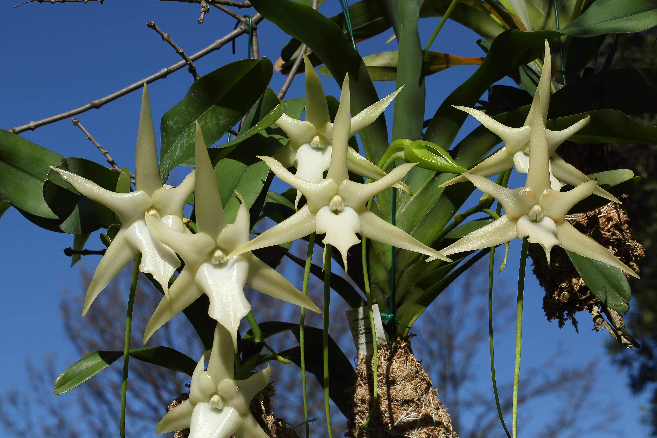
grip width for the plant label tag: 3 centimetres.
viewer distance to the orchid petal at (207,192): 38 centimetres.
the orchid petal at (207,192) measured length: 7 centimetres.
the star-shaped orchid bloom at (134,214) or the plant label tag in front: The star-shaped orchid bloom.
